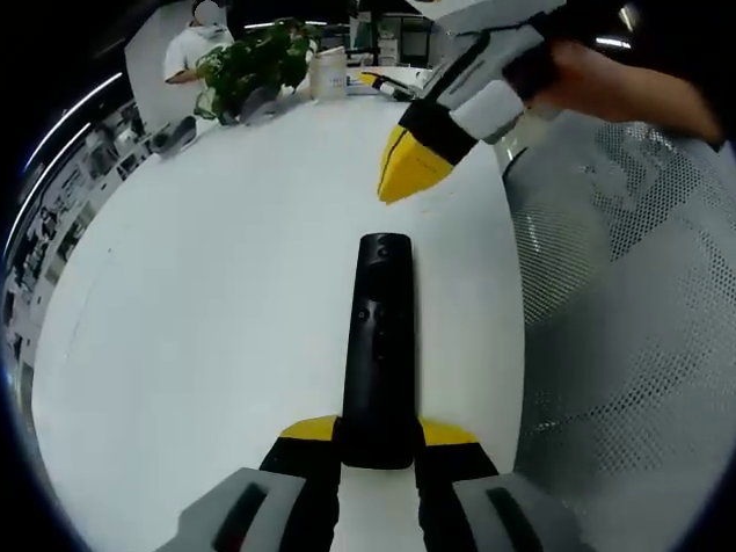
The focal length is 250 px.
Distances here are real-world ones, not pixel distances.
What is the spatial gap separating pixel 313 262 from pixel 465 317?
0.11 m

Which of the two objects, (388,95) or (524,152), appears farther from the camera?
(388,95)

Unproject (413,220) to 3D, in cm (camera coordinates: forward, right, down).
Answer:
(20.1, 3.8, -4.7)

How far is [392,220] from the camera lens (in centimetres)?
20.2

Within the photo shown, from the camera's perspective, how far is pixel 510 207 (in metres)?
0.22

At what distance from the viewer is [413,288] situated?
5.94 inches

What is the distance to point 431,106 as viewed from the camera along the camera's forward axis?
0.10 m

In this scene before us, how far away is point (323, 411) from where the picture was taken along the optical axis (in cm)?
12.0

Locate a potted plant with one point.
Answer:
(246, 67)

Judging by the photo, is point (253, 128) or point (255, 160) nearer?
point (255, 160)

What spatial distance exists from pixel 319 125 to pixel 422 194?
26.7cm

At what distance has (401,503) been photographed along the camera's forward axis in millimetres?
85

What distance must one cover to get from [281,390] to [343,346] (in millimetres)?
47

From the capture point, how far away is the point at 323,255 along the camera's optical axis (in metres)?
0.18

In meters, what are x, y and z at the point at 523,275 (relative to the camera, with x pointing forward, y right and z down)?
(0.165, 0.121, -0.003)

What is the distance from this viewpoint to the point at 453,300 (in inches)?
6.11

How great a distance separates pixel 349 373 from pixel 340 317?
0.04 metres

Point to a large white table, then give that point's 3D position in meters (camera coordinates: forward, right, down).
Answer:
(205, 287), at (0.176, -0.139, 0.006)

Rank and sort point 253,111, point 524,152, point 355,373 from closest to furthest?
point 355,373 → point 524,152 → point 253,111
